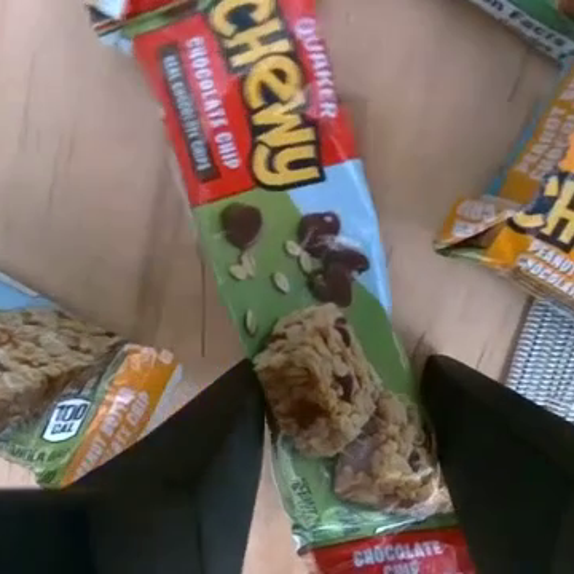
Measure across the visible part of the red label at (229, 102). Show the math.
Real span: about 2.9 cm
Endpoints: (167, 121), (330, 73)
Apparent span = sqrt((330 - 167)^2 + (121 - 73)^2) = 170 px
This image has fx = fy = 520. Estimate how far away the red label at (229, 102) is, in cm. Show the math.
Distance = focal length * real span / apparent span = 520 * 2.9 / 170 = 8.9 cm
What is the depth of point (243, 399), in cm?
8.4
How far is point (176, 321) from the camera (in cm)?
10.7
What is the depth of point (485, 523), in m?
0.08
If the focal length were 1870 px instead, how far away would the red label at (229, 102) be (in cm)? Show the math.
Distance = focal length * real span / apparent span = 1870 * 2.9 / 170 = 31.9 cm
